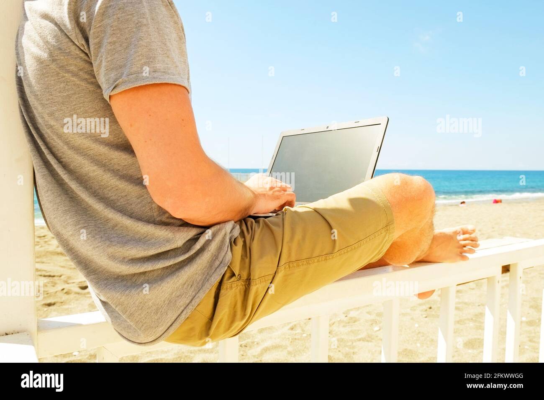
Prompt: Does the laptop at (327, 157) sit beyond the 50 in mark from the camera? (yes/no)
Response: no

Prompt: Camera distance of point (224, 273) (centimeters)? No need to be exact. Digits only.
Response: 65

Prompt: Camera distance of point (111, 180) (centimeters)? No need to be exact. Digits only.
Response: 60

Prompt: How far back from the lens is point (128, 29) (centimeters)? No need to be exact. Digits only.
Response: 54

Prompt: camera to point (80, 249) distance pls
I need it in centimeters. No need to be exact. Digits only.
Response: 60

